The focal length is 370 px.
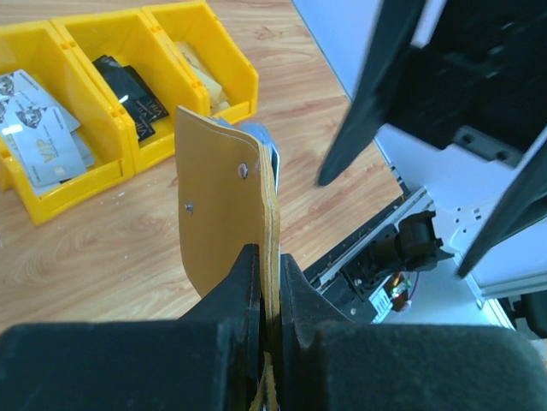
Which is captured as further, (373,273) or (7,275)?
(373,273)

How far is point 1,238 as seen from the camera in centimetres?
36.2

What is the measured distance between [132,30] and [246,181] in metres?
0.439

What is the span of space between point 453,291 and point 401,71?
759 mm

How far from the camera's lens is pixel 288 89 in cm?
73.0

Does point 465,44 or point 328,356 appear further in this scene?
point 465,44

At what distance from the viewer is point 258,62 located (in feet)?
2.314

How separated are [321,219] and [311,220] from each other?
0.026 m

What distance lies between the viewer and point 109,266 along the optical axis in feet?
1.351

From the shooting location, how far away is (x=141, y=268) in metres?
0.432

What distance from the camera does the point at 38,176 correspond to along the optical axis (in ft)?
1.253

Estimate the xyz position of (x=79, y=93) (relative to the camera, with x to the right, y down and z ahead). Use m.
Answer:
(-0.213, -0.123, 0.405)

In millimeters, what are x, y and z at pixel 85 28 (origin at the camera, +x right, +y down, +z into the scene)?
(-220, -206, 430)

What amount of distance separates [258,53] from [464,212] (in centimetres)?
46.9

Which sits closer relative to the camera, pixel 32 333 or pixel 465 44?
pixel 32 333

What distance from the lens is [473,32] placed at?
6.75 inches

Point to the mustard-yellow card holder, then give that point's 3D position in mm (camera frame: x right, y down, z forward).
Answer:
(218, 197), at (-25, -4, 169)

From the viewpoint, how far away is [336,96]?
82.5 cm
